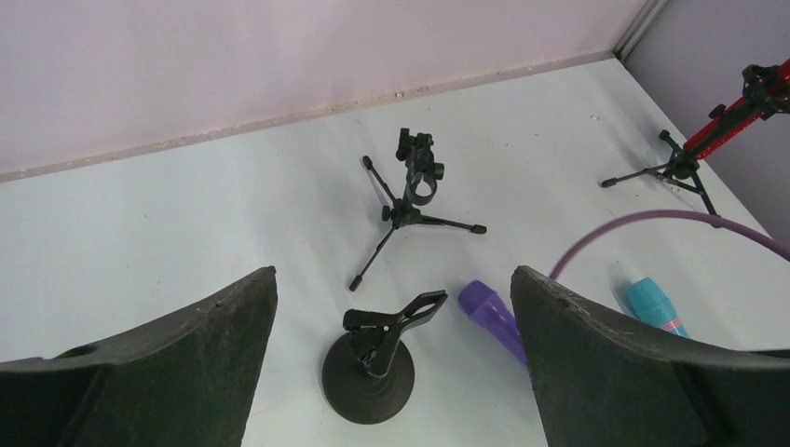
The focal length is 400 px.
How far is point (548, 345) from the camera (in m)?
0.11
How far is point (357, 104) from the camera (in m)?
0.69
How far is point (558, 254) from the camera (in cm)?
59.3
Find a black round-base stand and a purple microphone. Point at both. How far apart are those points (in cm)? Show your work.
Black round-base stand: pixel (366, 398), depth ≈ 45.4 cm
Purple microphone: pixel (481, 303), depth ≈ 48.9 cm
Difference across the image ≈ 17.1 cm
Depth difference = 48.9 - 45.4 = 3.5 cm
Total distance = sqrt(difference across the image^2 + depth difference^2) = sqrt(17.1^2 + 3.5^2) = 17.5 cm
